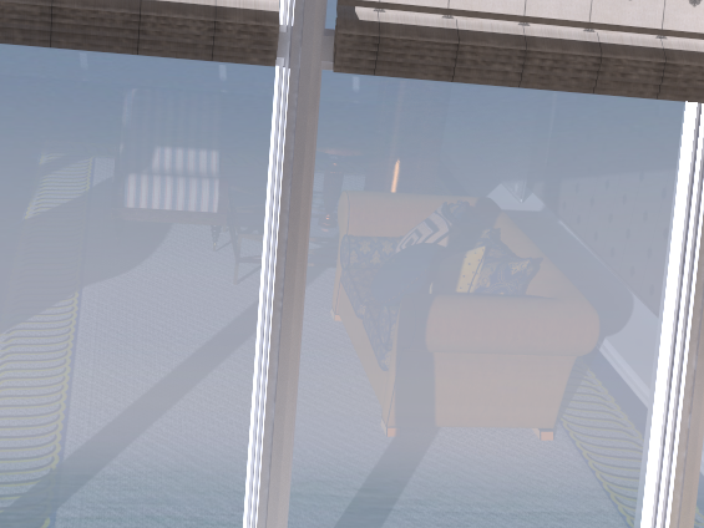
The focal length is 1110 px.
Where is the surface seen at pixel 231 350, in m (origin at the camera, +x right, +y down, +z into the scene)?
(-2.77, 1.98, 25.24)

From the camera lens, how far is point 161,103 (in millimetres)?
25901

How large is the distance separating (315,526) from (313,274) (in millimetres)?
5764

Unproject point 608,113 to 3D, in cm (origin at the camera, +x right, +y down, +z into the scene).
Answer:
(637, -374, 2764)

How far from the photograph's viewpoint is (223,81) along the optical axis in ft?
87.3

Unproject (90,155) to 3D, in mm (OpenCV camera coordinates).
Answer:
(-5983, -2492, 25018)

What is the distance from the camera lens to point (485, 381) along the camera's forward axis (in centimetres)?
2643

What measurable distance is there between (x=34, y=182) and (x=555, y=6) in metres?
22.1

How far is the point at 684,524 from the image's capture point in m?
4.06

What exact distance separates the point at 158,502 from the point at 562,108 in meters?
13.6

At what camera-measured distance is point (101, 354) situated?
2425cm

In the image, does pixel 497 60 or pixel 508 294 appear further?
pixel 508 294

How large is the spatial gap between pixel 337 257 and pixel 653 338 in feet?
25.7

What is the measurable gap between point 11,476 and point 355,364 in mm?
8018

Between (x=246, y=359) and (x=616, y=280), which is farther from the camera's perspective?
(x=616, y=280)

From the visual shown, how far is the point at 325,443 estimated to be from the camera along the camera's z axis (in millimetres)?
25504

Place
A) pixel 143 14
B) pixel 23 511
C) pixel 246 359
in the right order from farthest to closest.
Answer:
pixel 246 359 > pixel 23 511 > pixel 143 14

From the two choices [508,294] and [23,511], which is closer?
[23,511]

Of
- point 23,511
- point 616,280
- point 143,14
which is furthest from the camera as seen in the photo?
point 616,280

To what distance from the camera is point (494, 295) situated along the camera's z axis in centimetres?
2670

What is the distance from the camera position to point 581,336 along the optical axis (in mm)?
26701

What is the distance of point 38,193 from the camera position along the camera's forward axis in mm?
24418

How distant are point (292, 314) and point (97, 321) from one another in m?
21.4
